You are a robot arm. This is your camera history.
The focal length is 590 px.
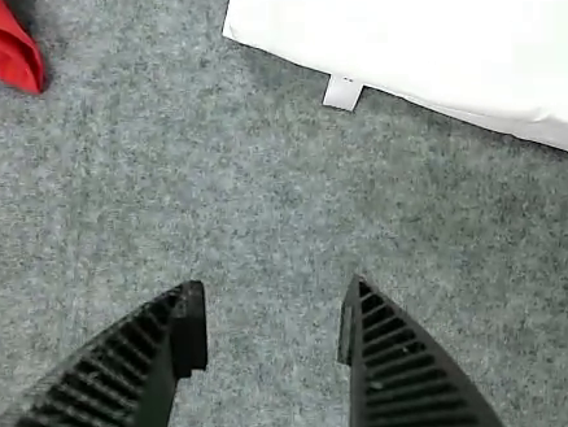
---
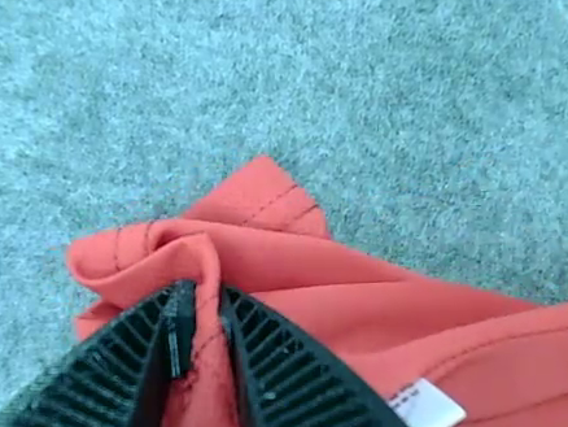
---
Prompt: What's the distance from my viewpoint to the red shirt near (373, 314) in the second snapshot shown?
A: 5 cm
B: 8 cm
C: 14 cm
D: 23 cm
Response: C

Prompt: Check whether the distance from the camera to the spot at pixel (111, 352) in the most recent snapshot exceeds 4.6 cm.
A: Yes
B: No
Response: A

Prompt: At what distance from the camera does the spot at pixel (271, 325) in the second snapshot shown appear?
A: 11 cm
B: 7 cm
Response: A

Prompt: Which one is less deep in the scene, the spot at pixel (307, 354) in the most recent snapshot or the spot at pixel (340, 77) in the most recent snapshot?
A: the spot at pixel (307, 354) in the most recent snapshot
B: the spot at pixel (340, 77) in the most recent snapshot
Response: A

